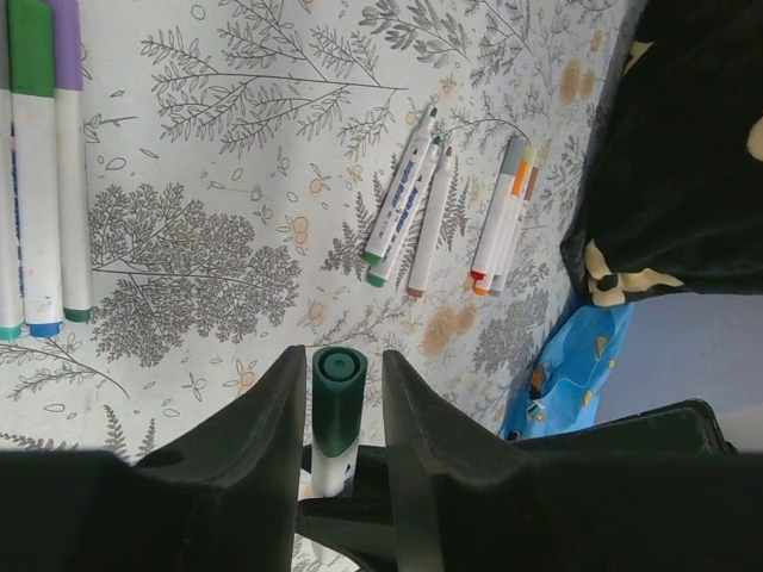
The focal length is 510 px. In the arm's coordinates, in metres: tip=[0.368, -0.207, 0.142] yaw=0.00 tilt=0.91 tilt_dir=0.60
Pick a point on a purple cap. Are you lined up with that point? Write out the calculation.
Purple cap: at (72, 35)
Where the gripper would land if lowered vertically: (138, 252)
Offset right in the image ≈ -0.015 m
Offset up in the image ≈ 0.088 m
Image right, in the arm's axes = (cos(yaw), sin(yaw)) = (cos(0.00), sin(0.00)) = (1.000, 0.000)
Image up, in the arm's axes = (-sin(yaw), cos(yaw)) = (0.000, 1.000)
Move = offset right · image right + offset up · image up = -0.015 · (1.000, 0.000) + 0.088 · (0.000, 1.000) = (-0.015, 0.088) m
Goal = tip + move = (0.368, -0.207) + (-0.015, 0.088) = (0.353, -0.119) m
Length of the move = √((-0.015)² + 0.088²) = 0.089 m
Lined up (within 0.02 m)? 0.089 ≥ 0.02, so no
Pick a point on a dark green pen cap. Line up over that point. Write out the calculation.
Dark green pen cap: at (339, 362)
Where the gripper would land if lowered vertically: (138, 252)
Offset right in the image ≈ -0.019 m, ignoring height (the point only appears right of the landing spot because of the viewpoint)
Offset up in the image ≈ 0.012 m, ignoring height (the point only appears below the landing spot because of the viewpoint)
Image right, in the arm's axes = (cos(yaw), sin(yaw)) = (cos(0.00), sin(0.00)) = (1.000, 0.000)
Image up, in the arm's axes = (-sin(yaw), cos(yaw)) = (0.000, 1.000)
Move = offset right · image right + offset up · image up = -0.019 · (1.000, 0.000) + 0.012 · (0.000, 1.000) = (-0.019, 0.012) m
Goal = tip + move = (0.368, -0.207) + (-0.019, 0.012) = (0.349, -0.195) m
Length of the move = √((-0.019)² + 0.012²) = 0.022 m
Lined up before the move (within 0.02 m)? 0.022 ≥ 0.02, so no
